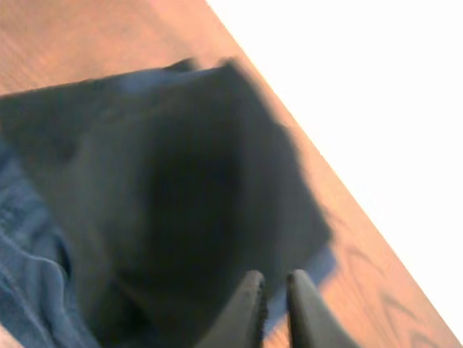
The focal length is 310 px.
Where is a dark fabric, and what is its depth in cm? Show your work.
Position in the image: (159, 162)
Endpoints: (66, 234), (285, 134)
Size in the image = √((285 − 66)² + (234 − 134)²) = 241 px
Real size ≈ 18.0 cm
Distance = focal length × real size ÷ size in the image = 310 × 18.0 ÷ 241 = 23.2 cm
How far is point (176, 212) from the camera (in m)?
0.238
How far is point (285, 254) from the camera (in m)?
0.265
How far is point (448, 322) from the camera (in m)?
0.631
